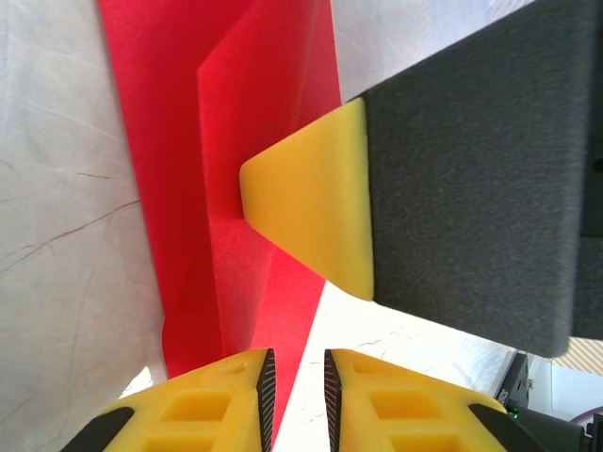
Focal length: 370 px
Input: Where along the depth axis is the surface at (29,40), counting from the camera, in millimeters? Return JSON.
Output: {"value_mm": 76}
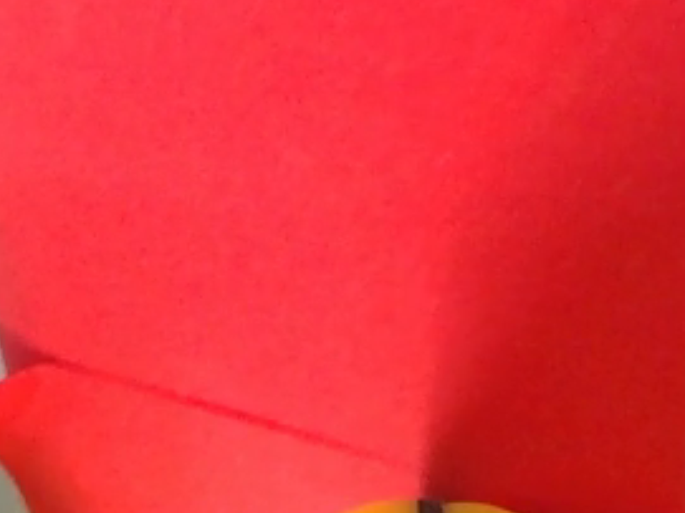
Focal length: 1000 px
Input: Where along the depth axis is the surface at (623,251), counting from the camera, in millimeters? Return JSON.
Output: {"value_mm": 72}
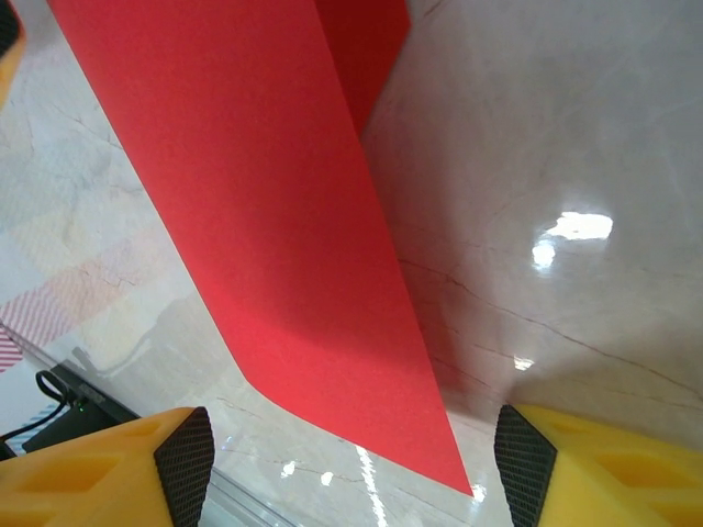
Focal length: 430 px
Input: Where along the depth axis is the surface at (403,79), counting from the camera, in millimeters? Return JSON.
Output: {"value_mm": 69}
